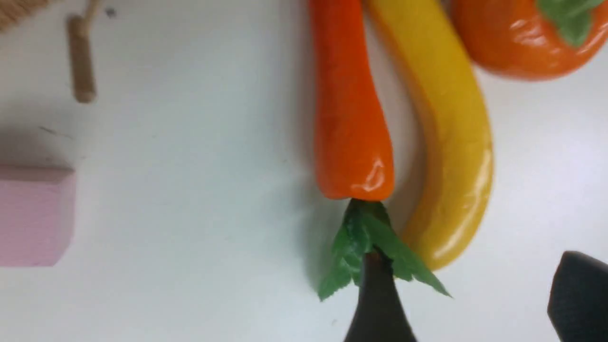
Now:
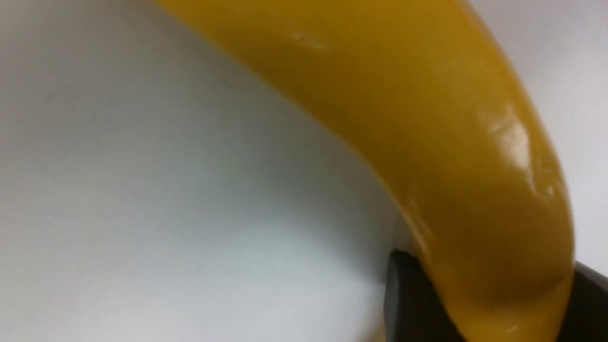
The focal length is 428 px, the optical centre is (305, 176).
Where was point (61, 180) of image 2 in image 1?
[280, 203]
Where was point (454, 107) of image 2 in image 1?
[438, 166]
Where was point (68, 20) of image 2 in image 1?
[295, 139]
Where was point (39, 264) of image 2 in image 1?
[262, 244]
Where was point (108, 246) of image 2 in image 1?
[292, 235]
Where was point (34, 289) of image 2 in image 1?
[256, 258]
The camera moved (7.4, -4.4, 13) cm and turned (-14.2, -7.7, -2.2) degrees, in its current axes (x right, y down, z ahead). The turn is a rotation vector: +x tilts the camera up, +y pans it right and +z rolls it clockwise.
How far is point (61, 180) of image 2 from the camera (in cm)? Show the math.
In image 1: (280, 203)
Lens distortion: small
Without the rotation = (280, 203) rotated by (14.2, 7.7, 2.2) degrees = (339, 96)
Disparity in x = 339 - 61 = 278 px
Pixels from centre = 339 - 305 = 34 px
Depth = (focal length × move right - pixels from centre × move ahead) / disparity = (428 × 7.4 - 34 × 13) / 278 = (3167.2 - 442) / 278 = 2725.2 / 278 = 9.8 cm
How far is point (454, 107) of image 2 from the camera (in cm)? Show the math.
In image 1: (438, 166)
Lens distortion: small
Without the rotation = (438, 166) rotated by (14.2, 7.7, 2.2) degrees = (513, 60)
Disparity in x = 513 - 454 = 59 px
Pixels from centre = 513 - 305 = 208 px
Depth = (focal length × move right - pixels from centre × move ahead) / disparity = (428 × 7.4 - 208 × 13) / 59 = (3167.2 - 2704) / 59 = 463.2 / 59 = 7.9 cm
